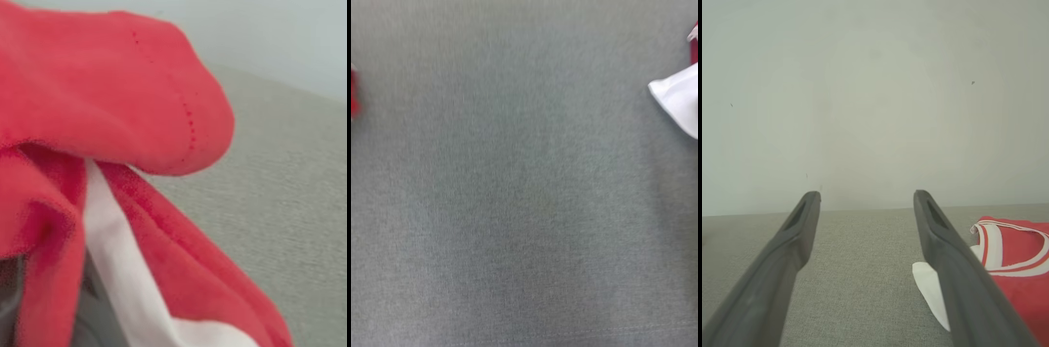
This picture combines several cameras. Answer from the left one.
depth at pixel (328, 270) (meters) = 0.263
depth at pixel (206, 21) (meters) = 0.438
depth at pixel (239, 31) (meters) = 0.453
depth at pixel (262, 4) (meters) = 0.436
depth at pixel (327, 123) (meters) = 0.355
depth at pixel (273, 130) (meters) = 0.313
